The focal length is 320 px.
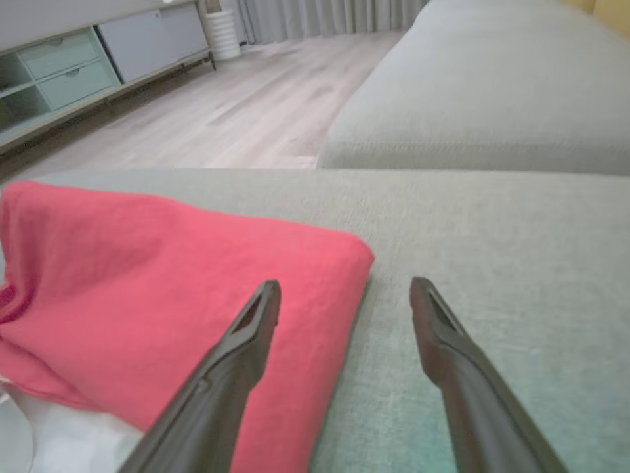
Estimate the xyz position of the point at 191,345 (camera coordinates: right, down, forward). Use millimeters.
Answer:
(-49, 44, 131)

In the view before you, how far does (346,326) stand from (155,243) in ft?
0.357

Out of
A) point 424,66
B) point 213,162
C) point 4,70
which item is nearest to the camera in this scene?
point 424,66

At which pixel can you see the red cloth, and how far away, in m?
(182, 276), 0.159 m

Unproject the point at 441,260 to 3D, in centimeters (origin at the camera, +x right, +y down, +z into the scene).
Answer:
(7.3, 1.4, 18.0)

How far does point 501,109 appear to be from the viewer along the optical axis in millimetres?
409

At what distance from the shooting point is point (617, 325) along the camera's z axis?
129mm

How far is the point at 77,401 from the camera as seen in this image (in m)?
0.137

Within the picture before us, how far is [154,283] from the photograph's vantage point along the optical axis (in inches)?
6.34

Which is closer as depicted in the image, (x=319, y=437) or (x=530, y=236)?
(x=319, y=437)

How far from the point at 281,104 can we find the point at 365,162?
1.491 metres

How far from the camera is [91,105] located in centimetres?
196.0

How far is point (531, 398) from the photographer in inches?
4.46

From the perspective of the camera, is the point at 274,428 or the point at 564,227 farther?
the point at 564,227

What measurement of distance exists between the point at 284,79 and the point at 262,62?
70.1cm

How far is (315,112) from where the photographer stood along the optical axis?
1603 millimetres

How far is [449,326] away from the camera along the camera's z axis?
0.083 metres

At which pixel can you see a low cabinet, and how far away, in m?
(18, 79), 1.673 m

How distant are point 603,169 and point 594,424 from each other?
1.183 feet
